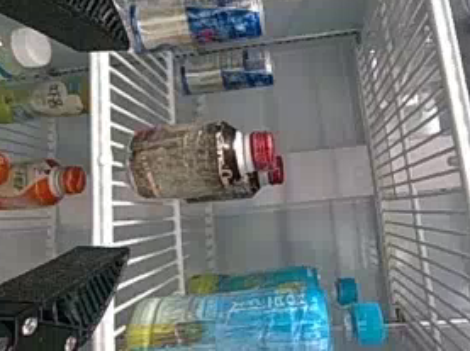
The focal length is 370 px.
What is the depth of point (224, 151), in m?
0.319
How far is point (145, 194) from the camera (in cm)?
33.5
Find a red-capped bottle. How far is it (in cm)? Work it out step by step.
Position in the image: (43, 180)
Edges: (29, 161), (34, 207)
Size in the image = √((34 − 29)² + (207 − 161)²) = 46 px
Real size ≈ 6.2 cm
Depth = focal length × real size ÷ size in the image = 370 × 6.2 ÷ 46 = 49.9 cm
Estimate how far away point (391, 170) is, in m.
0.510
